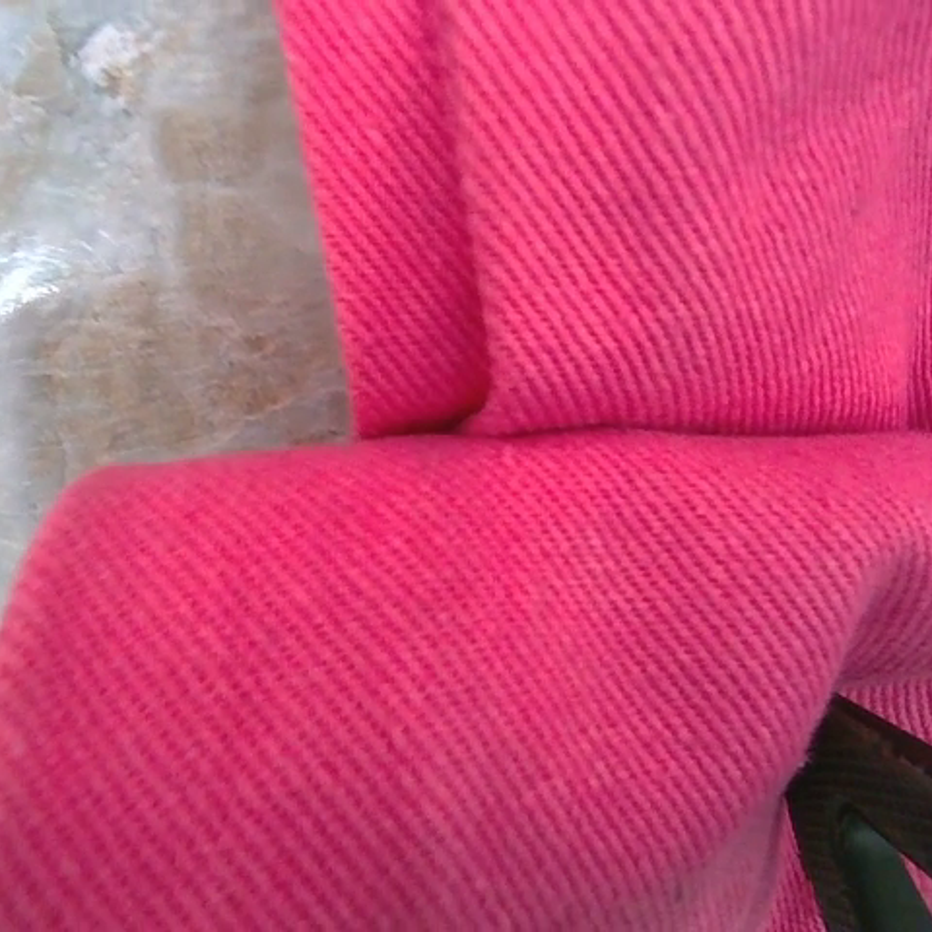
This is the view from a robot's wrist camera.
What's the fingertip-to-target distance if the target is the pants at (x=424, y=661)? 3.3 centimeters
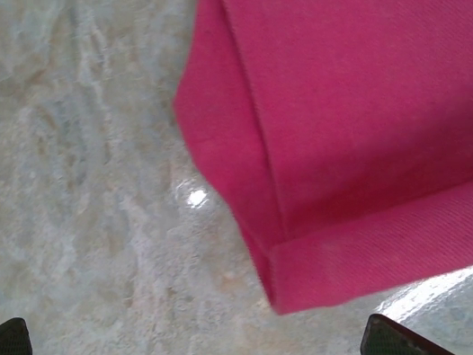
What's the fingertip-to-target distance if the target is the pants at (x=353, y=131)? 13.5 centimeters
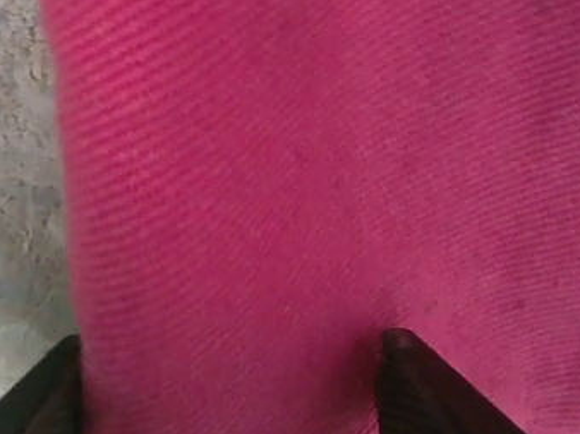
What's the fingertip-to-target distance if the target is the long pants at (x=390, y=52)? 4.9 centimeters
